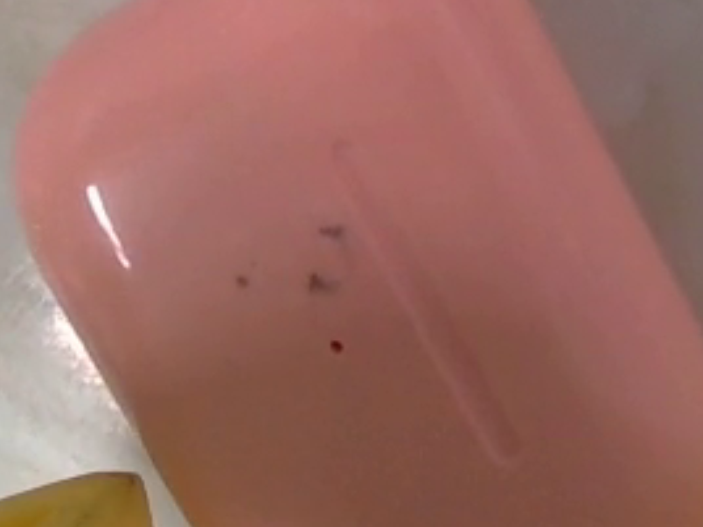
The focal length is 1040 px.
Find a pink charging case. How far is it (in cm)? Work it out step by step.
Pixel: (365, 284)
Edges: (138, 427), (615, 163)
Size in the image = √((615 − 138)² + (427 − 163)²) = 545 px
Real size ≈ 4.1 cm
Depth = focal length × real size / size in the image = 1040 × 4.1 / 545 = 7.8 cm
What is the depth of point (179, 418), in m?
0.075
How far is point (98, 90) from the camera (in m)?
0.075
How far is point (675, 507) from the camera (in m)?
0.072
